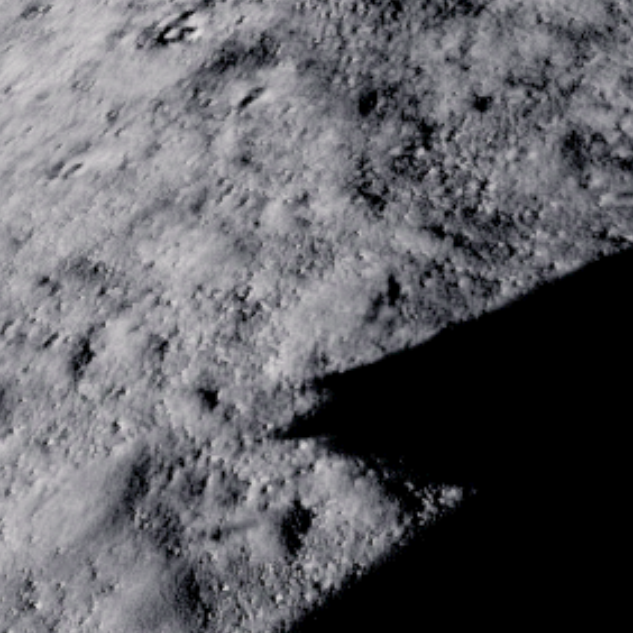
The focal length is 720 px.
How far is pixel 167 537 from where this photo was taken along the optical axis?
6.66 metres

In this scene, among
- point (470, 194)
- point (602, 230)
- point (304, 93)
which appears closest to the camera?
point (602, 230)

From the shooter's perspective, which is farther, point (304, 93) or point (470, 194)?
point (304, 93)

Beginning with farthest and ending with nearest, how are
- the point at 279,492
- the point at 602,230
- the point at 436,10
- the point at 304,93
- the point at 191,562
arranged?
1. the point at 436,10
2. the point at 304,93
3. the point at 602,230
4. the point at 279,492
5. the point at 191,562

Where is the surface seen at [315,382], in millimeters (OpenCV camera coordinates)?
(-38, 806, 8271)

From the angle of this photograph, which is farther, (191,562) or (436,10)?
(436,10)

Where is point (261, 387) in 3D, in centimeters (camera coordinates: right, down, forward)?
(-67, 87, 835)

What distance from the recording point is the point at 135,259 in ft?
36.0

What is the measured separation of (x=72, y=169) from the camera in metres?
13.6

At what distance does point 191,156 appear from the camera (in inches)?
528

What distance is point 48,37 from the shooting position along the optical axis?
1980cm

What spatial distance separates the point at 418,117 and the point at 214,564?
9.33 meters

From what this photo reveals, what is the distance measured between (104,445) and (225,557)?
233 centimetres

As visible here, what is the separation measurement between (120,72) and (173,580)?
13756mm

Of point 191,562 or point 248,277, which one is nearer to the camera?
point 191,562

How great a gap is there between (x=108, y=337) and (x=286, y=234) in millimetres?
3093

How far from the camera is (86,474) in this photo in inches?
297

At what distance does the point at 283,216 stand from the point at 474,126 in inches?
144

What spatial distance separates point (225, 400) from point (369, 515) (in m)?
2.49

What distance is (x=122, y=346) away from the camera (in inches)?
366

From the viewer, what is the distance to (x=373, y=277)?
32.1 feet

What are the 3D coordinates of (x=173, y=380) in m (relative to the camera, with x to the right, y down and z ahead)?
(-1.76, 0.82, 8.64)

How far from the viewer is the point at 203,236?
442 inches
